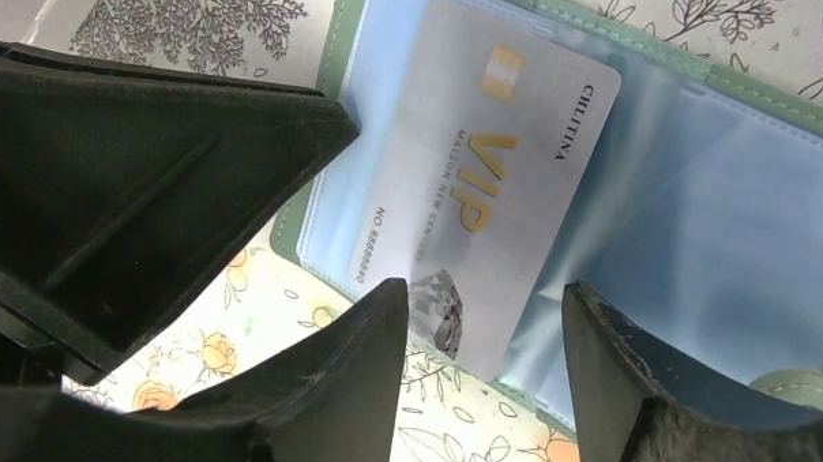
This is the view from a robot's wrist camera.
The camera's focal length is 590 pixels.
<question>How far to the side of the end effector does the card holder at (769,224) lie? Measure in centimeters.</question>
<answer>6.4 cm right, roughly.</answer>
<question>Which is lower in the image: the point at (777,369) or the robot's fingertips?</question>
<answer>The point at (777,369) is lower in the image.</answer>
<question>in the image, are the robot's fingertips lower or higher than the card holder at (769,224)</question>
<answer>The robot's fingertips are lower in the image.</answer>
